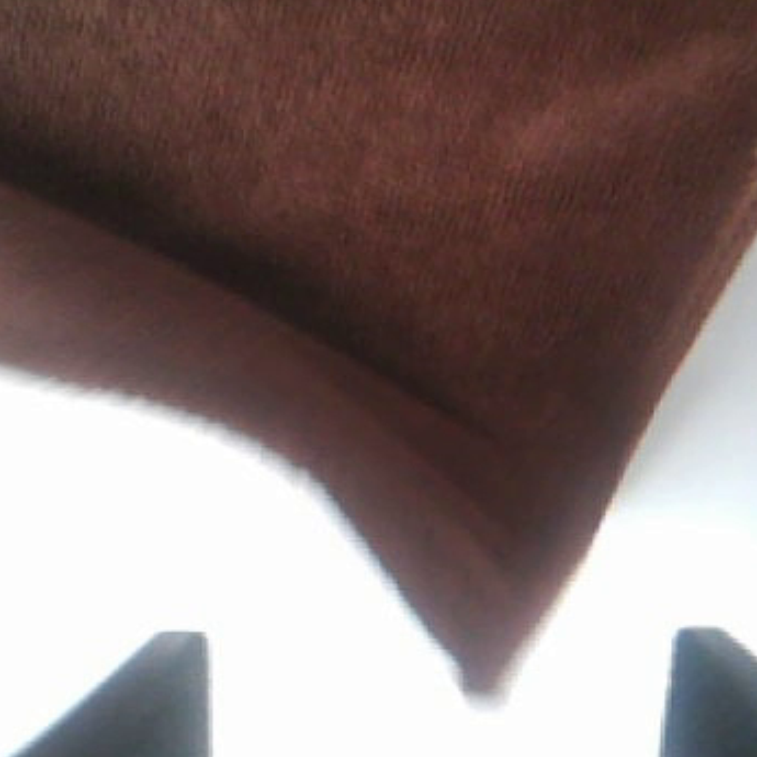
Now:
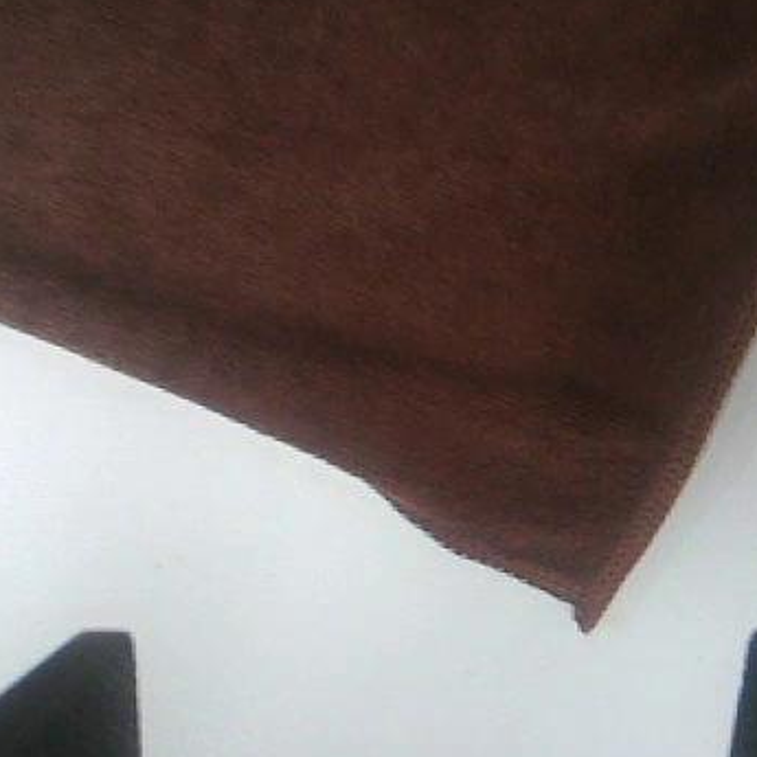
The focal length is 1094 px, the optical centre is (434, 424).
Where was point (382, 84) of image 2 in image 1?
[180, 67]
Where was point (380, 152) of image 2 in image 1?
[184, 157]
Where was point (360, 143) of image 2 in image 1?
[157, 145]
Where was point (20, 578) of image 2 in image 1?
out of view
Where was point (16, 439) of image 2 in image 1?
out of view
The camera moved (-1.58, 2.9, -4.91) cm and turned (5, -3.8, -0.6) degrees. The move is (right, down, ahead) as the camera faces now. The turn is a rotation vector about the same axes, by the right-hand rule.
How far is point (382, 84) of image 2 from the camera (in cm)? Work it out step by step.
In image 1: (180, 67)
Lens distortion: small
Corrected for the turn = (180, 67) rotated by (-5, 3.8, 0.6) degrees = (264, 172)
Shift in x = 264 − 382 = -118 px
Pixels from centre = 264 − 434 = -170 px
Depth = (focal length × move right − pixels from centre × move ahead) ÷ shift = (1094 × (-1.58) − (-170) × (-4.91)) ÷ (-118) = (-1728.52 − 834.7) ÷ (-118) = -2563.22 ÷ (-118) = 21.7 cm
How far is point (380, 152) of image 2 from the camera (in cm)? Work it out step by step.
In image 1: (184, 157)
Lens distortion: small
Corrected for the turn = (184, 157) rotated by (-5, 3.8, 0.6) degrees = (265, 257)
Shift in x = 265 − 380 = -115 px
Pixels from centre = 265 − 434 = -169 px
Depth = (focal length × move right − pixels from centre × move ahead) ÷ shift = (1094 × (-1.58) − (-169) × (-4.91)) ÷ (-115) = (-1728.52 − 829.79) ÷ (-115) = -2558.31 ÷ (-115) = 22.2 cm
